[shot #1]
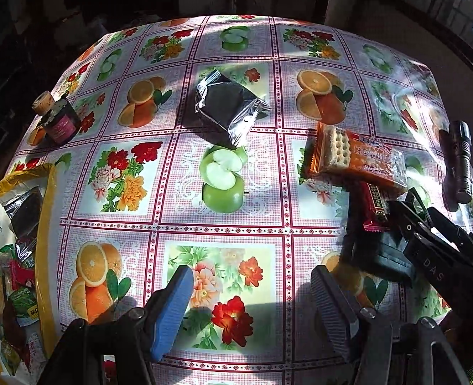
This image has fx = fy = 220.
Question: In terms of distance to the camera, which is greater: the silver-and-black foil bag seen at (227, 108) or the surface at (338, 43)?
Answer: the surface at (338, 43)

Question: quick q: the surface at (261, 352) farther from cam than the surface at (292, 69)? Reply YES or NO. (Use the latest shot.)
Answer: NO

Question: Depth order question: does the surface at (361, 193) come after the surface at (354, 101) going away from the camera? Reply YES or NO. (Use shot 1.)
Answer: NO

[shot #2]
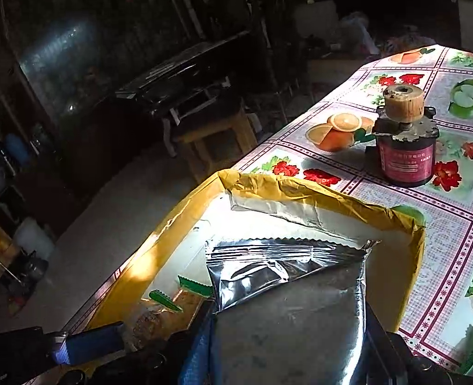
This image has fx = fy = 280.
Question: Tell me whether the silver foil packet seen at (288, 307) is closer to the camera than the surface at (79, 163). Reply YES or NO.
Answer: YES

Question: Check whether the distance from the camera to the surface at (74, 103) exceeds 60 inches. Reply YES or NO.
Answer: YES

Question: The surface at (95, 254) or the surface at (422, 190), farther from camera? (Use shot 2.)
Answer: the surface at (95, 254)

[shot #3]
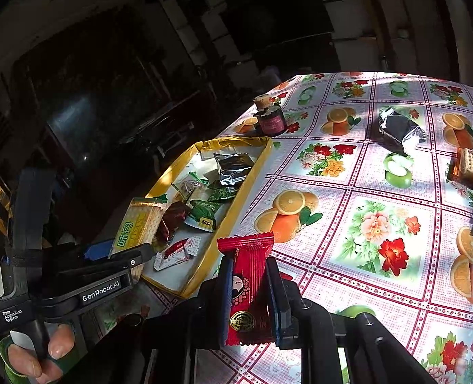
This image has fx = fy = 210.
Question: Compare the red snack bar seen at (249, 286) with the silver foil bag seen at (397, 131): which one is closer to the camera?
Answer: the red snack bar

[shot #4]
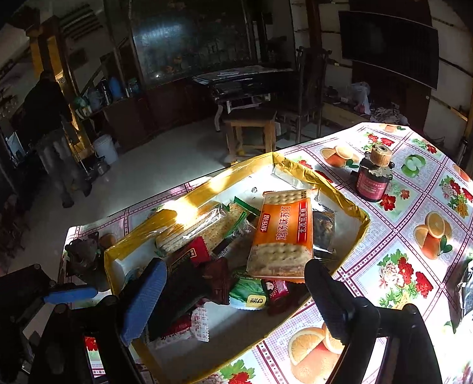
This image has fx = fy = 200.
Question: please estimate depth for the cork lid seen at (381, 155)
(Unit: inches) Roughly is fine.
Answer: 9 inches

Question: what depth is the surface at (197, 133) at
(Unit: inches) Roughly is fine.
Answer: 96 inches

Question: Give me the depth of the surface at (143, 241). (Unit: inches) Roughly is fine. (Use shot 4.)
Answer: 9 inches

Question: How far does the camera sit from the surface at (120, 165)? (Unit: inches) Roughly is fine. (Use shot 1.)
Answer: 9 inches

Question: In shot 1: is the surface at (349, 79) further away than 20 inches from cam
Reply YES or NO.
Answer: NO

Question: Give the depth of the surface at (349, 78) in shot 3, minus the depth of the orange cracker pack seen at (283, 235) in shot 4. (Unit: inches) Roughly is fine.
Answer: 10 inches

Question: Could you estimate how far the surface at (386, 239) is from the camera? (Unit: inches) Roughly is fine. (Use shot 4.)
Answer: 8 inches

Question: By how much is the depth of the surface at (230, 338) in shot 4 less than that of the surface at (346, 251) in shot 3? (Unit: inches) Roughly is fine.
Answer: 1 inch

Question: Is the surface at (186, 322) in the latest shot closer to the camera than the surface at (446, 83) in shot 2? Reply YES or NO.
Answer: YES

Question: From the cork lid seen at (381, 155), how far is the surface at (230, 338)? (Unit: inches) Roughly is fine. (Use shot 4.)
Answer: 12 inches

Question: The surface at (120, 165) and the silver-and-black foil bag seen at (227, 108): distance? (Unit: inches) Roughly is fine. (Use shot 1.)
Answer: 6 inches

